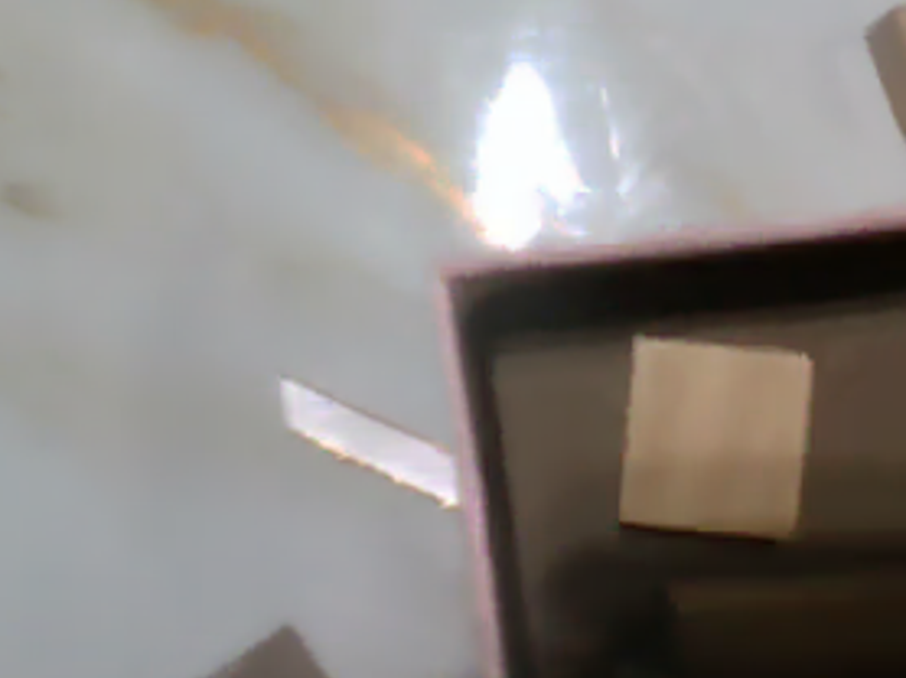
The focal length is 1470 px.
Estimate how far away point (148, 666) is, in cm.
26.9
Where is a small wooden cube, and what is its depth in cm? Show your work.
Pixel: (718, 396)
Edges: (708, 533), (724, 348)
Apparent size = sqrt((724 - 708)**2 + (533 - 348)**2) = 186 px
Actual size ~ 3.0 cm
Distance from the camera = focal length * actual size / apparent size = 1470 * 3.0 / 186 = 23.7 cm
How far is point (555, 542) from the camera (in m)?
0.27
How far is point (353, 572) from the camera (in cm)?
27.0
